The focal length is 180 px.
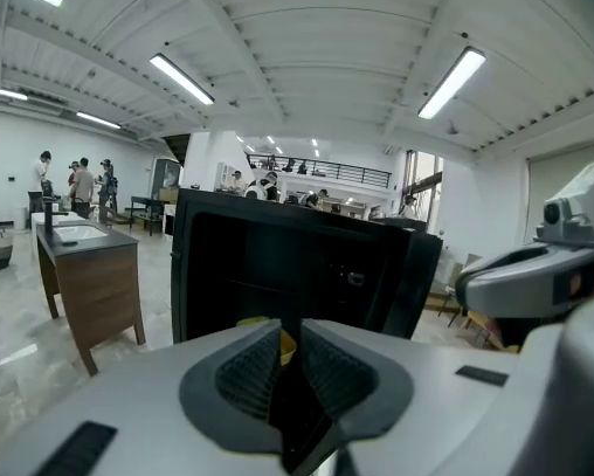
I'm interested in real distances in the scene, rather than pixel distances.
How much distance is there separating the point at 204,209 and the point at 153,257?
2965 mm

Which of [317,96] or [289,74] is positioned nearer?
[289,74]

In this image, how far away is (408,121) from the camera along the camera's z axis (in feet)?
7.90

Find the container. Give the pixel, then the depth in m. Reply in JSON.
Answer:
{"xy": [285, 342], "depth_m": 0.437}

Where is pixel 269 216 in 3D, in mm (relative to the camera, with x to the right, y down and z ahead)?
(-40, -31, 253)

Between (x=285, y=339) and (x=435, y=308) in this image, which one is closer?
(x=285, y=339)

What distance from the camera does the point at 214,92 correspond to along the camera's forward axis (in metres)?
2.35

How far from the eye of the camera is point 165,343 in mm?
974

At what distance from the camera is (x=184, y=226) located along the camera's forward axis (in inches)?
9.75

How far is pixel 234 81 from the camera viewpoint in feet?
6.75

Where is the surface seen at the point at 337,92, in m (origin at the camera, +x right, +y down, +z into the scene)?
(0.631, -2.148, 2.163)

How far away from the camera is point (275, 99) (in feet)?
8.11

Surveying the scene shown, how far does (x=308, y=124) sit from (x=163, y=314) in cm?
367.3

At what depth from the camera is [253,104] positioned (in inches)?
107.86

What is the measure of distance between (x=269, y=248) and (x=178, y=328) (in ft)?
1.05

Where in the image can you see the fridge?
(292,264)

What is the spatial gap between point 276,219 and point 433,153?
386.4 centimetres

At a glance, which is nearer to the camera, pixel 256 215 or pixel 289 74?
pixel 256 215

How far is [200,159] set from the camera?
3733 mm
